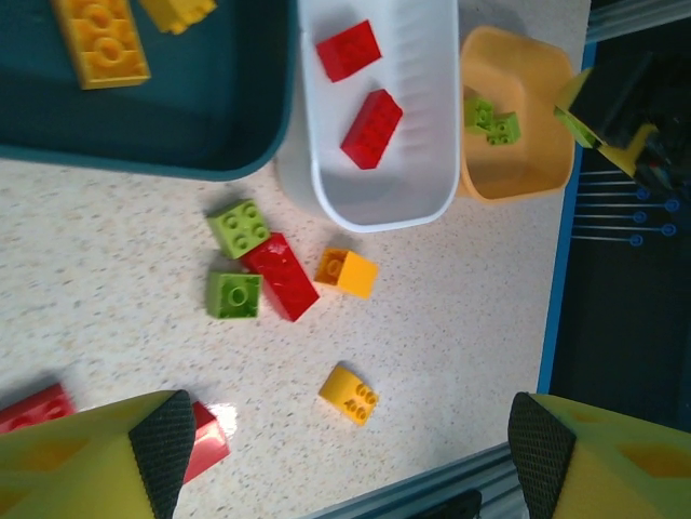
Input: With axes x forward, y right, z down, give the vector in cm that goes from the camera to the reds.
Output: (36.0, 2.3, -11.1)
